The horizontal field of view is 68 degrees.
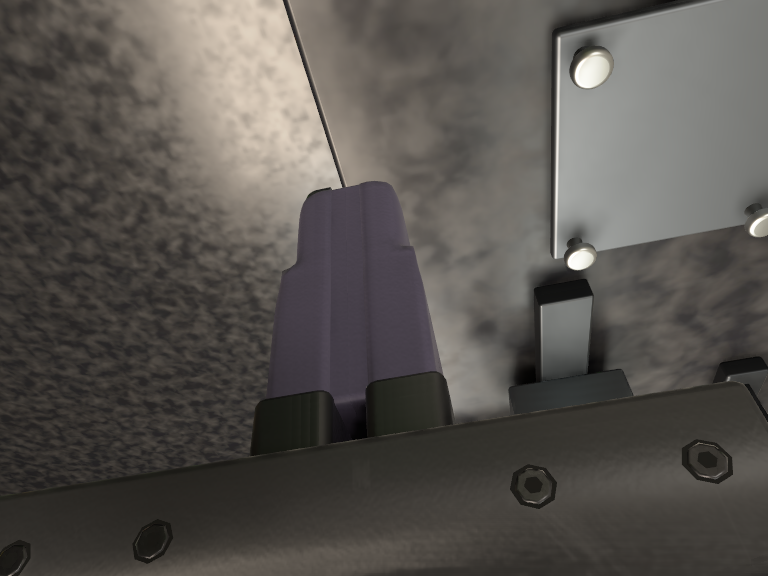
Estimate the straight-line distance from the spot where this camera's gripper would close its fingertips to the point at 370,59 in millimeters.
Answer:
276

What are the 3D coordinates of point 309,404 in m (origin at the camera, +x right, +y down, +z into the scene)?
(-0.010, 0.016, 0.080)

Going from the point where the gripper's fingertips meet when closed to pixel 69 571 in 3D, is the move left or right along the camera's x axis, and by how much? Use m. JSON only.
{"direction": "left", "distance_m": 0.031}

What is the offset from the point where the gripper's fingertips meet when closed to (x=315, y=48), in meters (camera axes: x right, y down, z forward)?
(-0.039, -0.144, 0.231)

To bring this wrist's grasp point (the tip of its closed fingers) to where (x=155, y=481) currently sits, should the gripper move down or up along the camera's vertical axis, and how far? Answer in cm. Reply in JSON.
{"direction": "down", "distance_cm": 3.2}

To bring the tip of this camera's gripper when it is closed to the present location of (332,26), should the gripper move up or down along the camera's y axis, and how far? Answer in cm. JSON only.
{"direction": "up", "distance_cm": 15.4}

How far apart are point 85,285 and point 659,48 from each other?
1.83m

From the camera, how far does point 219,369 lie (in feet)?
7.08

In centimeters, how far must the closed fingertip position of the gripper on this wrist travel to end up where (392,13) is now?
27.1

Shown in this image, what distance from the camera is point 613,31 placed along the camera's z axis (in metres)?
0.35

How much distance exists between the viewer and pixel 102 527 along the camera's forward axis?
0.07 m

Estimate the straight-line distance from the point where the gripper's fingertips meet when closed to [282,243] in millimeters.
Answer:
1628

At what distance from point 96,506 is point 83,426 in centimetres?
267.7

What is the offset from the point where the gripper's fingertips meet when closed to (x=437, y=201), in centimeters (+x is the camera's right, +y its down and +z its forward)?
(4.7, -6.1, 32.4)

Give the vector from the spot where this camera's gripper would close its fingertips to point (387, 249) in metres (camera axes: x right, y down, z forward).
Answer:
(0.005, 0.002, -0.031)

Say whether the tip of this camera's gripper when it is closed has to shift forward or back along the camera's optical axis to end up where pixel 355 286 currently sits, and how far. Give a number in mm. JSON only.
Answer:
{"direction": "back", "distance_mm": 34}

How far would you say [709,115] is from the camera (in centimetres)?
40.0

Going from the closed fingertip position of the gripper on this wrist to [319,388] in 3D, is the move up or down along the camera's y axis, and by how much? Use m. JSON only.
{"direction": "down", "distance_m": 0.023}

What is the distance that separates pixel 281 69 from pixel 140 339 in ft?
3.76

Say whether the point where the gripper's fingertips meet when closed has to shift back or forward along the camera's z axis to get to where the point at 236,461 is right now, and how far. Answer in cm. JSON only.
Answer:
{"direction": "back", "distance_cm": 6.1}
